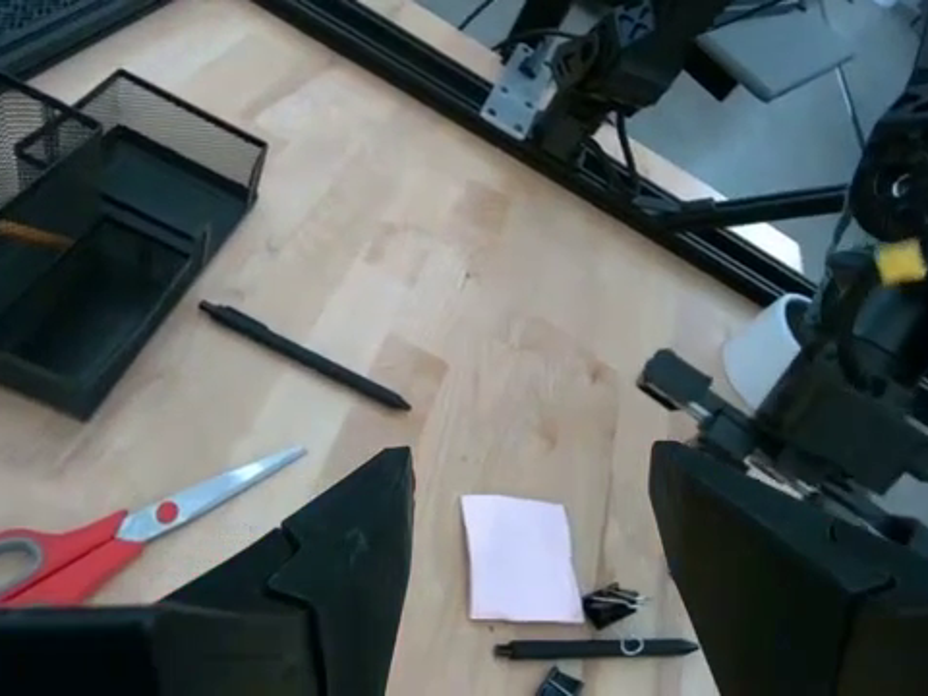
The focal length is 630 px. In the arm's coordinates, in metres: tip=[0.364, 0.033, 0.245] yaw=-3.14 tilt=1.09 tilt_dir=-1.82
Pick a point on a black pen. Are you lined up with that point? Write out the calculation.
Black pen: pixel (223, 316)
Spot straight below the gripper: below the image
Offset right in the image ≈ -0.067 m
Offset up in the image ≈ 0.204 m
Image right, in the arm's axes = (cos(yaw), sin(yaw)) = (cos(-3.14), sin(-3.14)) = (-1.000, -0.002)
Image up, in the arm's axes = (-sin(yaw), cos(yaw)) = (0.002, -1.000)
Move = offset right × image right + offset up × image up = -0.067 × (-1.000, -0.002) + 0.204 × (0.002, -1.000) = (0.067, -0.204) m
Goal = tip + move = (0.364, 0.033) + (0.067, -0.204) = (0.431, -0.171) m
Length of the move = √(0.067² + (-0.204)²) = 0.215 m
Lined up (within 0.02 m)? 0.215 ≥ 0.02, so no
